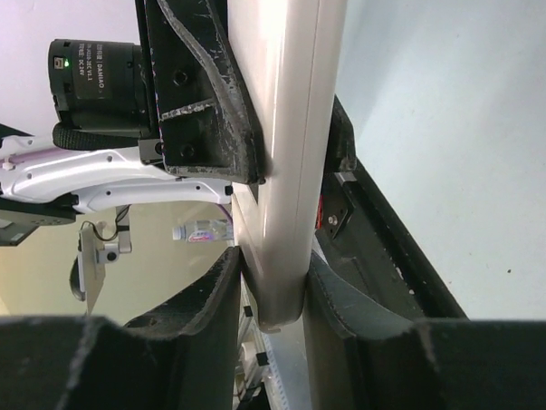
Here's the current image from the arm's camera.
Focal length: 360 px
Measured in 3D, the distance from pixel x=28, y=351 to pixel x=131, y=246 is 959 mm.
Between pixel x=216, y=329 and pixel x=131, y=246, the one that lies farther from the camera is pixel x=131, y=246.
The range from the camera to pixel x=43, y=12 is 557 mm.
For pixel x=331, y=125 versus pixel x=362, y=14, the deeper object is pixel x=362, y=14.
The camera sees pixel x=28, y=351 at a depth of 32 mm.
Pixel x=50, y=159 sits 337 mm from the camera.
A straight line from pixel x=216, y=329 to pixel x=43, y=12 would be 677 mm long.
